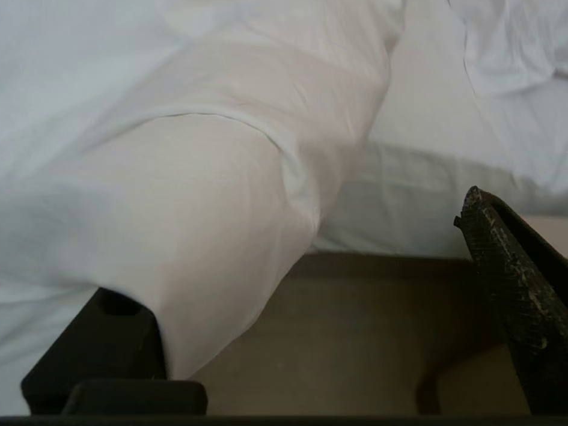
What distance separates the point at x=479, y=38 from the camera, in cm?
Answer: 53.8 cm
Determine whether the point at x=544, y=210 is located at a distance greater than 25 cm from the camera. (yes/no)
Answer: Yes
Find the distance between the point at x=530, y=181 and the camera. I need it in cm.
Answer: 50.2 cm
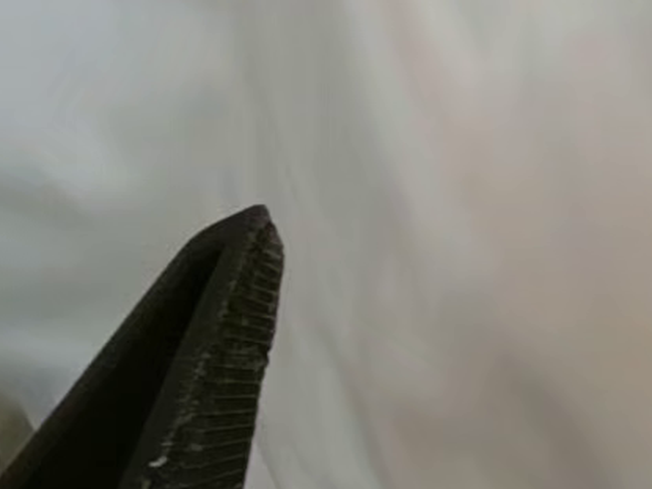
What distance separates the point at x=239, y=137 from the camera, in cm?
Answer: 28.0 cm
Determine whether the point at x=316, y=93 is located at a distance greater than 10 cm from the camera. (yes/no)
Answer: Yes
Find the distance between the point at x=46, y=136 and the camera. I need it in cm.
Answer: 31.0 cm
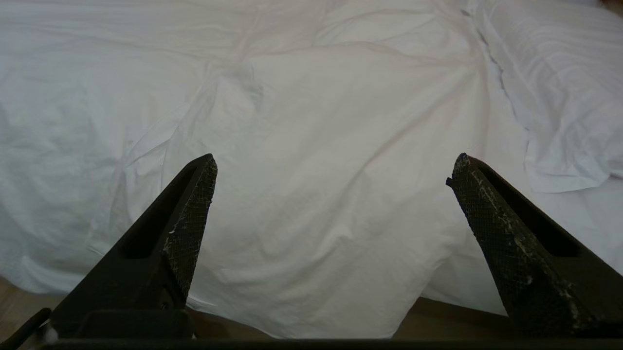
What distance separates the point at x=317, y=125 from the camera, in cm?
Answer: 45.5 cm
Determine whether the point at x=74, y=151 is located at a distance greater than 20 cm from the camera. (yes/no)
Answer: Yes
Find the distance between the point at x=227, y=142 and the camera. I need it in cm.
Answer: 47.4 cm
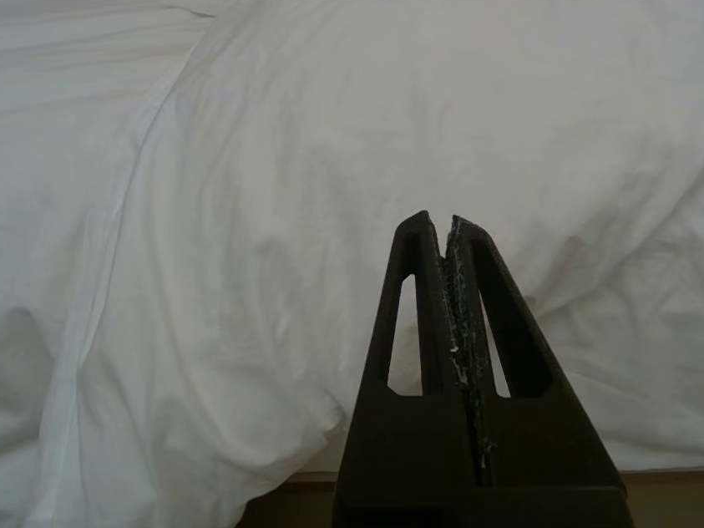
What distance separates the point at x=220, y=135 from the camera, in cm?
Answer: 32.8 cm
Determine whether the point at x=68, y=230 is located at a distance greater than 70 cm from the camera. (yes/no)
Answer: No
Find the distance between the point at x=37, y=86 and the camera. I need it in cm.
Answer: 42.6 cm
